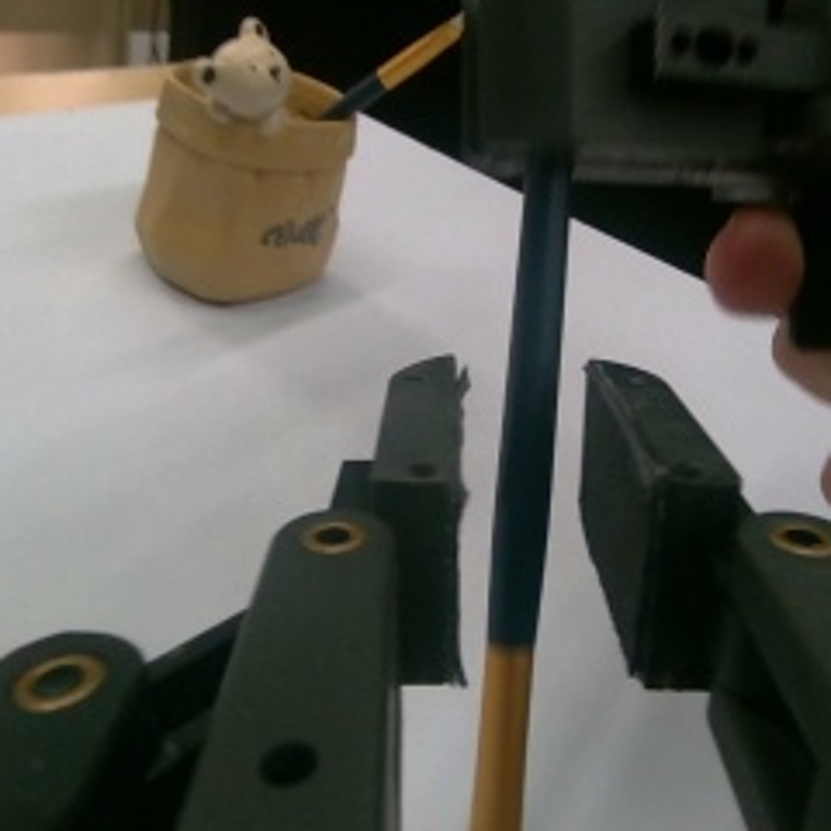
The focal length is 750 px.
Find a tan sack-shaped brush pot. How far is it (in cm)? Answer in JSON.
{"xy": [244, 181], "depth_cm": 28.1}
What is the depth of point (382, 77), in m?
0.289
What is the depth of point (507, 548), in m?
0.094
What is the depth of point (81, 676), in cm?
6.1
